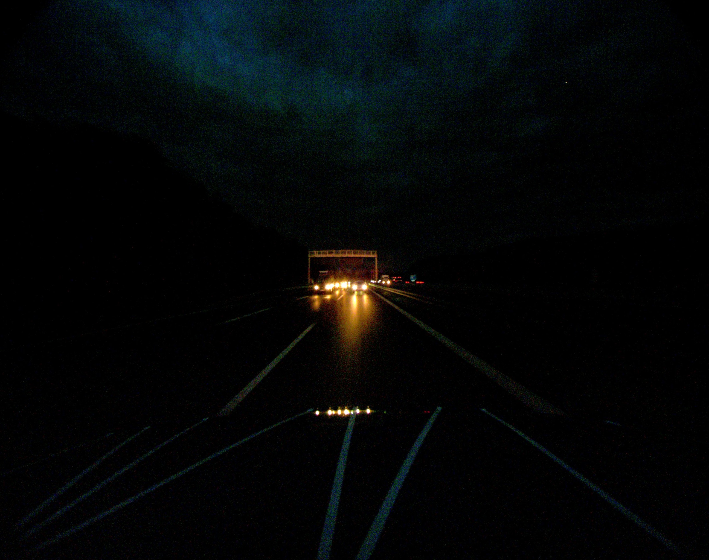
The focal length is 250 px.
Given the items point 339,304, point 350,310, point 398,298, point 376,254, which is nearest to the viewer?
point 350,310

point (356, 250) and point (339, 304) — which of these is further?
point (356, 250)

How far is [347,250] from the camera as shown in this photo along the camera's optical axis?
6024 cm

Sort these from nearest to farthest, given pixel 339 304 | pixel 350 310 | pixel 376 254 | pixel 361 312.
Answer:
pixel 361 312 < pixel 350 310 < pixel 339 304 < pixel 376 254

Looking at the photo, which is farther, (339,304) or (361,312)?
(339,304)

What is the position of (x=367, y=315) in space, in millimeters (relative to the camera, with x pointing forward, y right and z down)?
(11362, 545, 1514)

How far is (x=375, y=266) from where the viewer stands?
2547 inches

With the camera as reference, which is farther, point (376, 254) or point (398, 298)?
point (376, 254)

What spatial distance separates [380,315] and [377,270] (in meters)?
49.3

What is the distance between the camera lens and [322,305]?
666 inches

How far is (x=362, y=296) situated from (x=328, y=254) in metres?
38.1

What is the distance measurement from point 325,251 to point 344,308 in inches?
1899

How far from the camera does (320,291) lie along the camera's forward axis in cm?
3033

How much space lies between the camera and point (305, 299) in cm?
2221

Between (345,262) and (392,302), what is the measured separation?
45.0 m

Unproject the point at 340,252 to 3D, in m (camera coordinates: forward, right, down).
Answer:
(60.34, -3.67, -7.40)

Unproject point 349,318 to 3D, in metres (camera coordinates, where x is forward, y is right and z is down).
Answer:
(10.94, -0.27, 1.55)

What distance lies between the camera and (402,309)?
13.3 m

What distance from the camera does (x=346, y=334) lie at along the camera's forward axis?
7.71 metres

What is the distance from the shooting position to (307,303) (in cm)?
1884

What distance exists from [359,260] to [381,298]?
40.8m

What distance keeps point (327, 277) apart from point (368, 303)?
15.5 meters

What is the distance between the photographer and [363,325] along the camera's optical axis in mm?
9043
